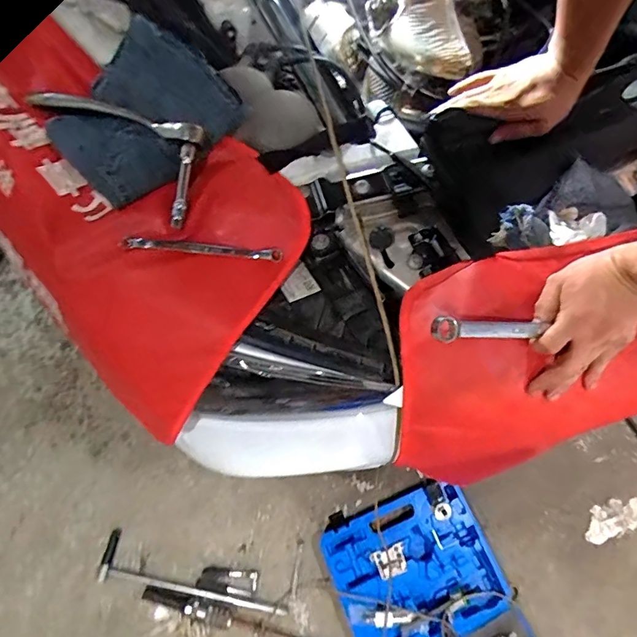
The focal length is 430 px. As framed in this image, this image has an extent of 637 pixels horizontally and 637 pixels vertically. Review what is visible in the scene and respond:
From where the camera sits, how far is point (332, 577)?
1106 millimetres

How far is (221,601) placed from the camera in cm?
110.4

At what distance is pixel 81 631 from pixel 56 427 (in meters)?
0.527

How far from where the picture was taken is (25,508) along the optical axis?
3.965ft

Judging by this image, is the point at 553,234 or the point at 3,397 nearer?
the point at 553,234

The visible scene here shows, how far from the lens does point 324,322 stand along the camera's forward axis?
20.29 inches

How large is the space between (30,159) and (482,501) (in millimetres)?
1264

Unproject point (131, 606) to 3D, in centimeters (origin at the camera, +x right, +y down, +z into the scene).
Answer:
(-47.7, 73.4, 110.5)

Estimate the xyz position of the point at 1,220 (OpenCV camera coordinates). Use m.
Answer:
(-0.376, -0.117, 0.515)

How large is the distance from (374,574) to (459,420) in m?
0.819

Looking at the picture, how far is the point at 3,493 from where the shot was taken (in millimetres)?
1198

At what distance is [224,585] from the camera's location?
44.14 inches

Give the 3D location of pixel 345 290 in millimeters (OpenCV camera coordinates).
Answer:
(33, -35, 542)

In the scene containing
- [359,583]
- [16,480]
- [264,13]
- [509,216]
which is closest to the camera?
[509,216]

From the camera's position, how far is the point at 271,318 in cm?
48.8

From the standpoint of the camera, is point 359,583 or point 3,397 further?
point 3,397

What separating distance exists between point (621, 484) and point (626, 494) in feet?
0.092

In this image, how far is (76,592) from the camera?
1.113 m

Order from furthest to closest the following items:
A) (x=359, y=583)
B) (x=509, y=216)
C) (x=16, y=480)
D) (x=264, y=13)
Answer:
(x=16, y=480)
(x=359, y=583)
(x=264, y=13)
(x=509, y=216)

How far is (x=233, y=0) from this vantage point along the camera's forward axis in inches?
24.68

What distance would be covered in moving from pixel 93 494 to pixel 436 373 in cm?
116.8

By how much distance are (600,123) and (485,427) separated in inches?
16.73

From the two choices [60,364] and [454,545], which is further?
[60,364]
